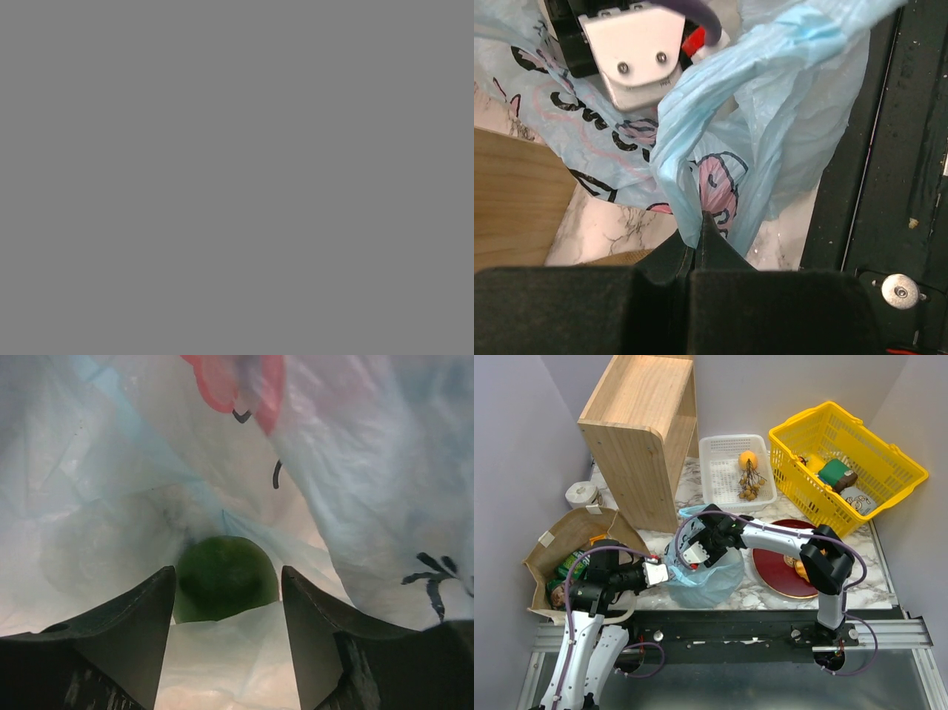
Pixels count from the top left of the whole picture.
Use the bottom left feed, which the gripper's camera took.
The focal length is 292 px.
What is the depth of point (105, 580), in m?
0.172
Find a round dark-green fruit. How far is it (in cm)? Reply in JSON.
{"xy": [226, 577], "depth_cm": 15.7}
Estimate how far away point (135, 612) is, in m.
0.092
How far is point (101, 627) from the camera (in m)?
0.075
